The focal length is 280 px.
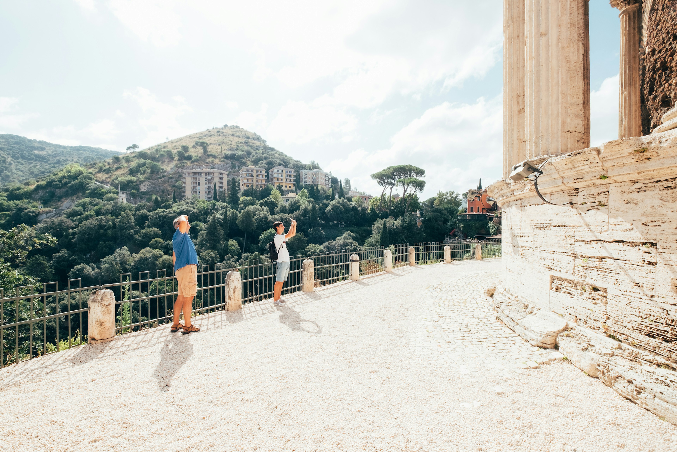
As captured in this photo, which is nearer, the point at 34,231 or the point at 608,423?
the point at 608,423

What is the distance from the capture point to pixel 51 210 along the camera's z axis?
192ft

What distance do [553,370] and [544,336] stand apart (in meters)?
0.63

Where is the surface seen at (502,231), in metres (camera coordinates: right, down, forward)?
(3.41, 0.12, 5.92)

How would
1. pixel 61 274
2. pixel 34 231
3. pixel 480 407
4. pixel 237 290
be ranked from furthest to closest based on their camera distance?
pixel 61 274 → pixel 34 231 → pixel 237 290 → pixel 480 407

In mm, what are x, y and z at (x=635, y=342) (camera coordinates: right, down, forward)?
(2955, 1161, 2830)

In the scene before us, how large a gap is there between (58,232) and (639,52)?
201 feet

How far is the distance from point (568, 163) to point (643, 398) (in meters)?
2.44

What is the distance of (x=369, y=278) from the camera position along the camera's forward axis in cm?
1007

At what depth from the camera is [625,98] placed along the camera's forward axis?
7.00 m

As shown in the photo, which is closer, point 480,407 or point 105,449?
point 105,449

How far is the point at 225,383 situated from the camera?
302 centimetres

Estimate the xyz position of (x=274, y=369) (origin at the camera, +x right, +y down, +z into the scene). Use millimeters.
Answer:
(-747, 1681, 3346)

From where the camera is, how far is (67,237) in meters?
42.5

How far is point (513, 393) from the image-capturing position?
279cm

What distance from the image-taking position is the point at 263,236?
48156mm

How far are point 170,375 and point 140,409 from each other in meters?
0.61

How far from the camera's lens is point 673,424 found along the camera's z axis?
90.9 inches

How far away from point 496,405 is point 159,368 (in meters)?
3.61

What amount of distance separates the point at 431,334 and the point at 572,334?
5.80 feet

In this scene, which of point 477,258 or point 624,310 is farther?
point 477,258

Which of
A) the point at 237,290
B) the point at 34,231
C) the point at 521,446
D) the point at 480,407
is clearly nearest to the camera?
the point at 521,446

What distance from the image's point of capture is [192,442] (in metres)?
2.17
